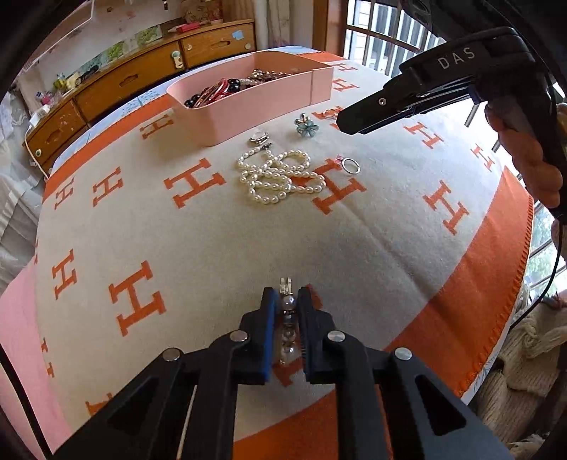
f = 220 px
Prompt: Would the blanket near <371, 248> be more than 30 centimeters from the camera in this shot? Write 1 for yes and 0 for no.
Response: 0

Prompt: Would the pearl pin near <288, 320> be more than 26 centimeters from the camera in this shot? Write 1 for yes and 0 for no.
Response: 0

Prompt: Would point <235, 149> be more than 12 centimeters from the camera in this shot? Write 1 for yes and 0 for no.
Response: 1

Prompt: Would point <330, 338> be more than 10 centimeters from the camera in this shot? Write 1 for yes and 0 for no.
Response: 0

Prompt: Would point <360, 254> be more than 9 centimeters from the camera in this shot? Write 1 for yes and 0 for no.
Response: 1

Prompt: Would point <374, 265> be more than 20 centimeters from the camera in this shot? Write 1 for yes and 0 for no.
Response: 0

